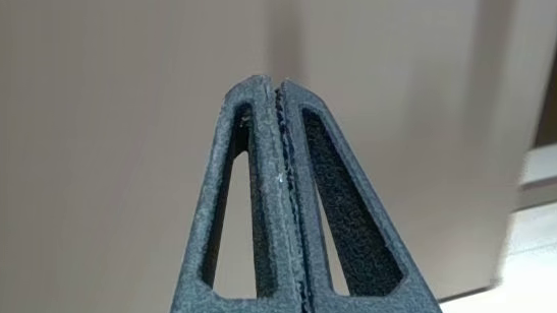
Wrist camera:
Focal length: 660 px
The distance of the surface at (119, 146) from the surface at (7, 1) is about 16cm.
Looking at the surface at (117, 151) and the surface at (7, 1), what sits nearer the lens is the surface at (7, 1).
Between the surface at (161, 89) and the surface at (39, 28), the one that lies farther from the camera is the surface at (161, 89).
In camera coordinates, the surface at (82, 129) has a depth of 51cm.
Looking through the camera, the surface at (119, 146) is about 53cm away.
